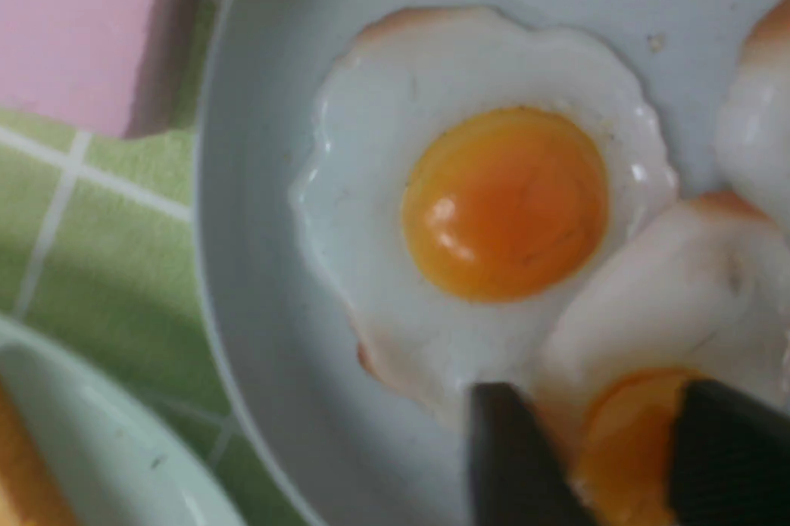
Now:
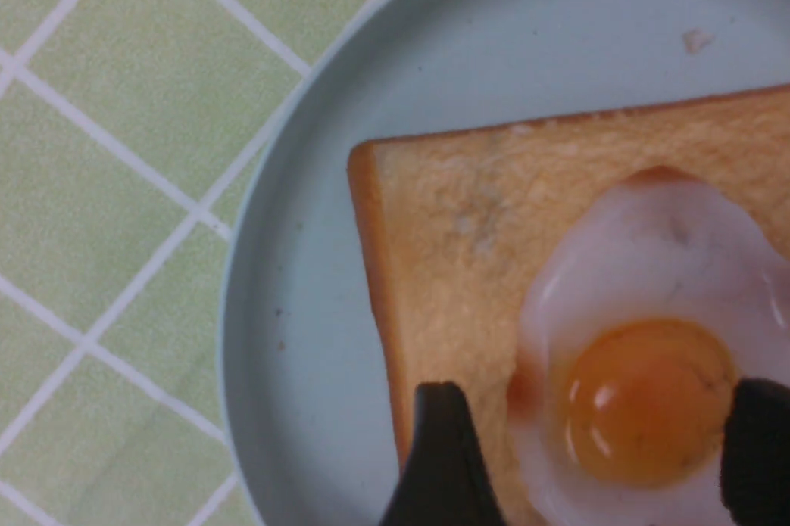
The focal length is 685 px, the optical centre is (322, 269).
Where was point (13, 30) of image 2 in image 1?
out of view
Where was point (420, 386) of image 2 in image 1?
on the gripper
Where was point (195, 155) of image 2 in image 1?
out of view
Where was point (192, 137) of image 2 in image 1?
out of view
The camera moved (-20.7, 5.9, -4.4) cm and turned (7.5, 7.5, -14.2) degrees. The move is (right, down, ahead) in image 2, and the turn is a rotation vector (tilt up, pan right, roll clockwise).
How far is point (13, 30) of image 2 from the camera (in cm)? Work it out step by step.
Match in image 1: out of view, so can't triangulate
Depth by eye ≈ 14.6 cm
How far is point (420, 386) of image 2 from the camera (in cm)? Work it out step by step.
Match in image 1: it moves with the camera, so can't triangulate
Depth by eye ≈ 10.9 cm
